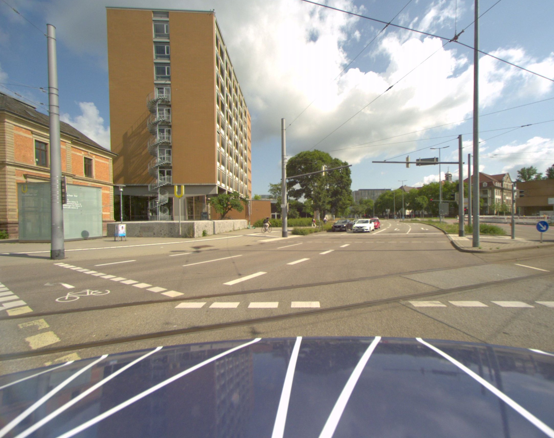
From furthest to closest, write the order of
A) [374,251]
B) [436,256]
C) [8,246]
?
[8,246] > [374,251] > [436,256]

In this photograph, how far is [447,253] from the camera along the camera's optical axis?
9399 mm

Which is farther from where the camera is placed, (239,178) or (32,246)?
(239,178)

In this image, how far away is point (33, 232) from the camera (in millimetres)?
17990

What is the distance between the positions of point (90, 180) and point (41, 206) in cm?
1584

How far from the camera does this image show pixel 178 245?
16279 mm

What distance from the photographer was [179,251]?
45.1ft

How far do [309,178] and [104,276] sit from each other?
66.7 metres

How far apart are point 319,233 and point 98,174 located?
29.7 m

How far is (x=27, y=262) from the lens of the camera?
1150 cm

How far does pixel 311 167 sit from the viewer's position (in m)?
60.2

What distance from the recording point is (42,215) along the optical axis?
1782 centimetres

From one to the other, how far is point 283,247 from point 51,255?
39.1ft

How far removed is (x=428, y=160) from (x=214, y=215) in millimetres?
38231

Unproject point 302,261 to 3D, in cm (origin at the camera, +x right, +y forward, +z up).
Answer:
(108, 931, -171)

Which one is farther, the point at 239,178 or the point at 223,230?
the point at 239,178

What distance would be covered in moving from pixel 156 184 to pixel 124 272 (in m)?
38.7

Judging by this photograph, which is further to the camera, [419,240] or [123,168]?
[123,168]

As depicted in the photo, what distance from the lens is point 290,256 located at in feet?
36.2

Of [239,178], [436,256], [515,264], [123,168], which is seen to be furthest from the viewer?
[239,178]

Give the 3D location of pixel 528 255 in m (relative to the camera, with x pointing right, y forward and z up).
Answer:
(9.87, 8.15, -1.43)

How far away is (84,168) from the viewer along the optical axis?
3090cm

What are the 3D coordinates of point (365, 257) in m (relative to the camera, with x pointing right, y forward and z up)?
(3.69, 9.26, -1.59)
